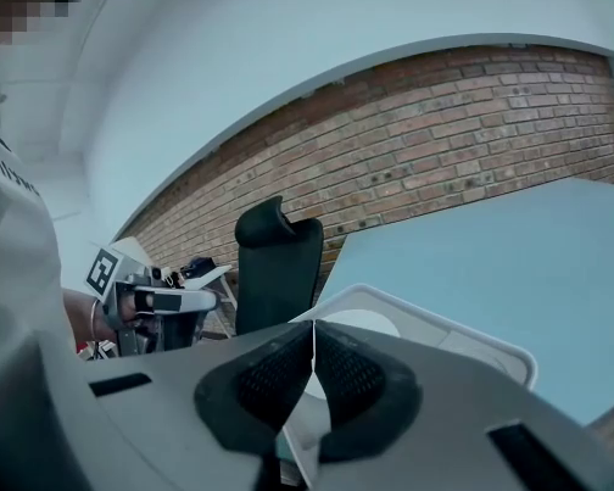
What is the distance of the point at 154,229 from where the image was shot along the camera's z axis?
4.893ft

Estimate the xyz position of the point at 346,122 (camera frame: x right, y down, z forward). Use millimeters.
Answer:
(172, -543, 698)

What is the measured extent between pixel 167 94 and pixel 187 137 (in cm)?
38.7

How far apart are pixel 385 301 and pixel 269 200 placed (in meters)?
0.534

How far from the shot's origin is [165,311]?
183 mm

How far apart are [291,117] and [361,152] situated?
1.246ft

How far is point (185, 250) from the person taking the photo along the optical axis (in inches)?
54.61

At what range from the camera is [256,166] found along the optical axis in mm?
917

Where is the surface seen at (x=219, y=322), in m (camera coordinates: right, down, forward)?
(-0.756, 0.673, 1.482)

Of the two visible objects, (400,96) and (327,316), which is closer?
(327,316)

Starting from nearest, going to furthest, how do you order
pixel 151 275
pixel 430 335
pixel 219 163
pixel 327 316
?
pixel 430 335 < pixel 151 275 < pixel 327 316 < pixel 219 163

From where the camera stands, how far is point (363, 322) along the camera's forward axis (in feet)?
0.908

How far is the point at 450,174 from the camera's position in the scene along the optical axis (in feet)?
2.050

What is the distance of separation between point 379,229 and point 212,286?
117.7cm

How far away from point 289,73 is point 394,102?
18.15 inches

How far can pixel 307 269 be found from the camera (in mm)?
599

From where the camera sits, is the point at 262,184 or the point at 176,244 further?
the point at 176,244

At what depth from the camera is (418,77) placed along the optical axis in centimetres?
51.8

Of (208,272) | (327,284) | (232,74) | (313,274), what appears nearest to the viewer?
(327,284)

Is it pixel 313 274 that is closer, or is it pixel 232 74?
pixel 313 274

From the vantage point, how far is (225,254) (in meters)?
1.215

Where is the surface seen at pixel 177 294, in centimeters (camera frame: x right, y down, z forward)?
(-15.3, 6.0, 19.3)

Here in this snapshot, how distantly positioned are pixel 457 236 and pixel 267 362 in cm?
56.8
